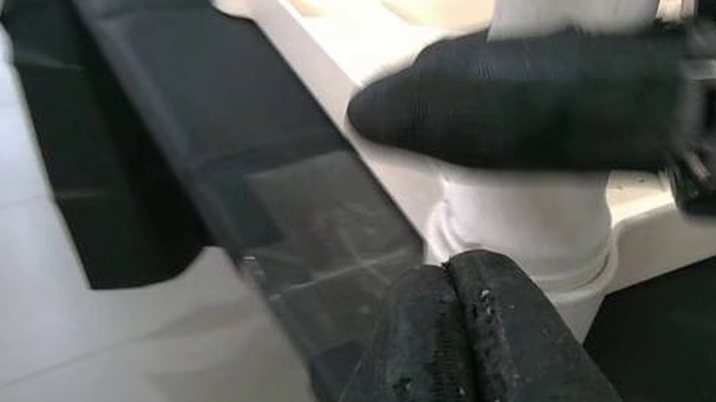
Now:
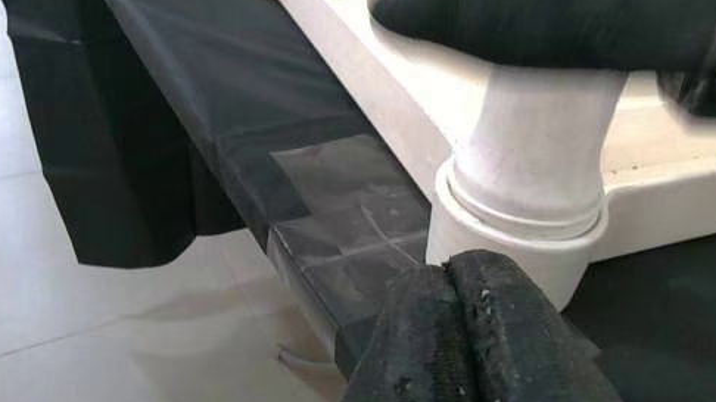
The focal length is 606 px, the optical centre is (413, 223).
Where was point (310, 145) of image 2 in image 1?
[287, 165]
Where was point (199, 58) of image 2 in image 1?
[179, 82]
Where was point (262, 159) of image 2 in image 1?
[238, 183]
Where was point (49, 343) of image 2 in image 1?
[69, 364]
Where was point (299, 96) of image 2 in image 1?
[278, 115]
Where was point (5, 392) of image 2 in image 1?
out of view
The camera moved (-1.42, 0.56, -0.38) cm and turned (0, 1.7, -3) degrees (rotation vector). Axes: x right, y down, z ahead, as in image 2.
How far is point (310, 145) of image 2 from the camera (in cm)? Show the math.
Same point in image 1: (287, 165)
Lens distortion: small
Corrected for the turn = (287, 165) rotated by (0, -1.7, 3) degrees = (271, 158)
Disparity in x = 271 - 310 = -39 px
Pixels from centre = 271 - 413 = -142 px
Depth = (focal length × move right - pixels from centre × move ahead) / disparity = (606 × (-1.42) - (-142) × (-0.38)) / (-39) = (-860.52 - 53.96) / (-39) = -914.48 / (-39) = 23.4 cm
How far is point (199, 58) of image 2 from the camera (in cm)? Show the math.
Same point in image 1: (179, 82)
Lens distortion: small
Corrected for the turn = (179, 82) rotated by (0, -1.7, 3) degrees = (166, 68)
Disparity in x = 166 - 199 = -33 px
Pixels from centre = 166 - 413 = -247 px
Depth = (focal length × move right - pixels from centre × move ahead) / disparity = (606 × (-1.42) - (-247) × (-0.38)) / (-33) = (-860.52 - 93.86) / (-33) = -954.38 / (-33) = 28.9 cm
